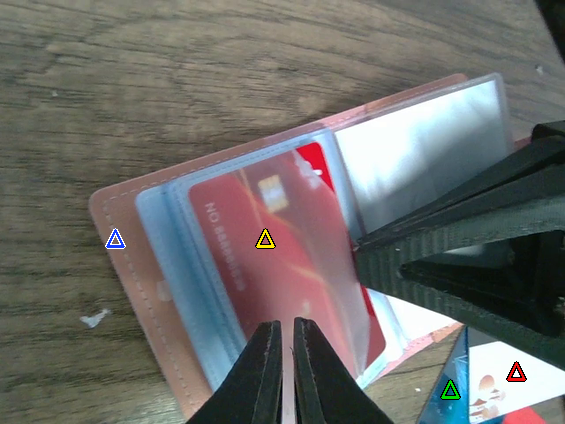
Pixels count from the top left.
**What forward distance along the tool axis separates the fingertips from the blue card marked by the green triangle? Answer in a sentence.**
For the fingertips to be even with the blue card marked by the green triangle, the arm must advance 0.039m.

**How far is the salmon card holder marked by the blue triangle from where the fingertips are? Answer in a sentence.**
The salmon card holder marked by the blue triangle lies roughly 0.058m from the fingertips.

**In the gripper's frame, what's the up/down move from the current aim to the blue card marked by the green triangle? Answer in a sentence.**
According to the wrist camera, the blue card marked by the green triangle sits relative to the claw's center line at 0.069m down.

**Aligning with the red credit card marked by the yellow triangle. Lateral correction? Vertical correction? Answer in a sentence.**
Pointing the fingers straight at the red credit card marked by the yellow triangle calls for a shift of 0.007m to the left and 0.020m up.

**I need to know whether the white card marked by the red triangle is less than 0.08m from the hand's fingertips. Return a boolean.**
false

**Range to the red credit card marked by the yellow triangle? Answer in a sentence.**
In this image, the depth of the red credit card marked by the yellow triangle is roughly 0.107m.

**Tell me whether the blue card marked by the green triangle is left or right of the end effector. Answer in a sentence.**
Measured against the claw, the blue card marked by the green triangle lies right.

